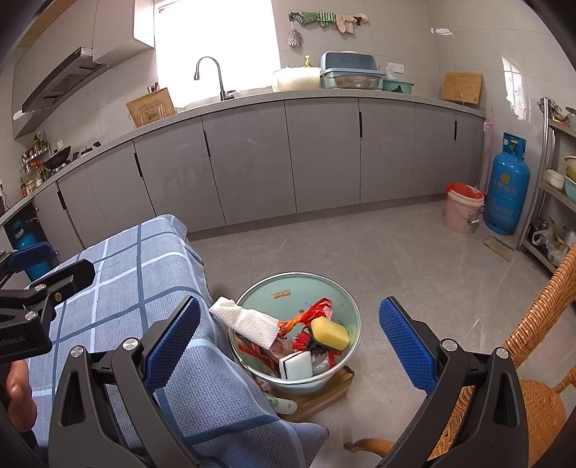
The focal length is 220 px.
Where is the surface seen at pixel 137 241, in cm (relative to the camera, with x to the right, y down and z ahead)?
(-34.3, 1.0, 42.0)

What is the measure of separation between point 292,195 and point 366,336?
850mm

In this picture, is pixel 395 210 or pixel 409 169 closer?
pixel 409 169

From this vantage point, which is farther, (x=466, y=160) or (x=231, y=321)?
(x=466, y=160)

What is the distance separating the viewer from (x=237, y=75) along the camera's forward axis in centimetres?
126.8

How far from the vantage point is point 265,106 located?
0.96 meters

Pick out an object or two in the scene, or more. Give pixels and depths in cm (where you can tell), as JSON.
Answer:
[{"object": "blue gas cylinder", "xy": [506, 187]}, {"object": "white sponge", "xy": [295, 365], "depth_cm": 33.1}, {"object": "white paper towel", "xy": [248, 322], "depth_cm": 31.0}, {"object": "pink bucket", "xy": [463, 209], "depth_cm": 96.6}, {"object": "pale green bin", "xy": [335, 299], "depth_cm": 40.6}, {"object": "wicker chair", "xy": [545, 410]}]

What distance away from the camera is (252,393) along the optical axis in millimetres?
199

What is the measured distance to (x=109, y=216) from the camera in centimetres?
110.7

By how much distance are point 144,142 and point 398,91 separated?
157.5 centimetres

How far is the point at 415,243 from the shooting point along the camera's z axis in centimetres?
107.0

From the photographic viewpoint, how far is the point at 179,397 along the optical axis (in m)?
0.15

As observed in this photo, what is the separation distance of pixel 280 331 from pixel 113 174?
130.1 cm

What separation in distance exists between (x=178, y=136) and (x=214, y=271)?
0.73 meters

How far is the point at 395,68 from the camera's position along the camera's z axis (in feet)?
4.31

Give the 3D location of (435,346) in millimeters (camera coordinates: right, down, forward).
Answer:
(54, 41, 62)

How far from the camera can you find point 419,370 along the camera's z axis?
0.06 metres

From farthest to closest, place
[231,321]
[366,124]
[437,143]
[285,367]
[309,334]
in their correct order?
[437,143]
[366,124]
[309,334]
[285,367]
[231,321]
